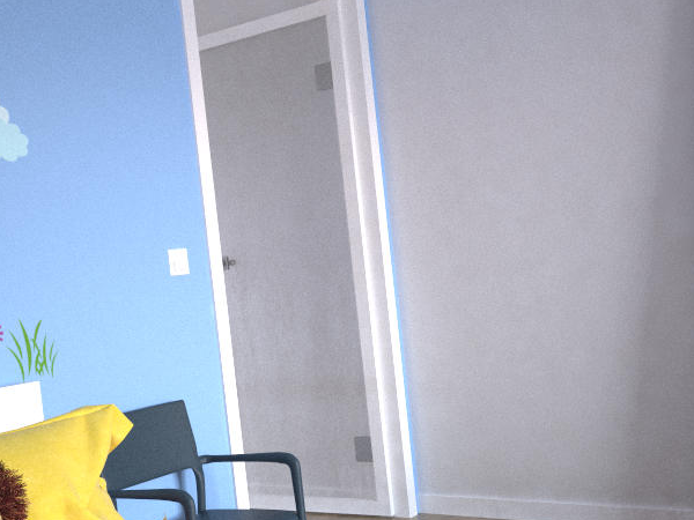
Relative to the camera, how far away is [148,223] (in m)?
3.06

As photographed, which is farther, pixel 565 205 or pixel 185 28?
pixel 565 205

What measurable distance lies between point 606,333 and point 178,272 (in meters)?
1.52

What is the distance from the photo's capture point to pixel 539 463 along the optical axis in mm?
3797

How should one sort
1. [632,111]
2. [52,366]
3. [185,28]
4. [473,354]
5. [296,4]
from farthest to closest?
[296,4], [473,354], [632,111], [185,28], [52,366]

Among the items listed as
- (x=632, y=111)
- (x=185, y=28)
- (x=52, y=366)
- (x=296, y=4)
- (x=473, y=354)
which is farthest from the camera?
(x=296, y=4)

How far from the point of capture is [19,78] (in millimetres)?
2734

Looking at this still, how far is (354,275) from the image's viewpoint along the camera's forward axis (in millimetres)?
4089

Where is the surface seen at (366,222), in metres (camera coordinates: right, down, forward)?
(0.07, -0.15, 4.08)

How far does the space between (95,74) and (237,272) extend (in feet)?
5.23

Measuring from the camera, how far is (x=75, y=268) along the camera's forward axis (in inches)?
111

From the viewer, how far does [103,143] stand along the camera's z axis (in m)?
2.95

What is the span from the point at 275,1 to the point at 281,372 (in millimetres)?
1574

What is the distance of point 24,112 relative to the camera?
2739 millimetres

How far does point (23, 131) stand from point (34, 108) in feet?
0.26

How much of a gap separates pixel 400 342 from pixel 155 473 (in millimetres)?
1477

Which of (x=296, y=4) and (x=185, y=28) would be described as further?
(x=296, y=4)

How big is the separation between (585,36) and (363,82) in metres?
0.87

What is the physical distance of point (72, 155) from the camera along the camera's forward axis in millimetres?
2854

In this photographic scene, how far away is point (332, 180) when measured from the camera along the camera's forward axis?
4136mm

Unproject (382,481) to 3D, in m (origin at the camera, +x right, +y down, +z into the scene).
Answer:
(0.14, 0.89, 4.07)

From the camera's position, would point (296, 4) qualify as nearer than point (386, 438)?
No

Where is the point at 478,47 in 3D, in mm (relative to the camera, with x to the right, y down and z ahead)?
(479, -777, 3858)
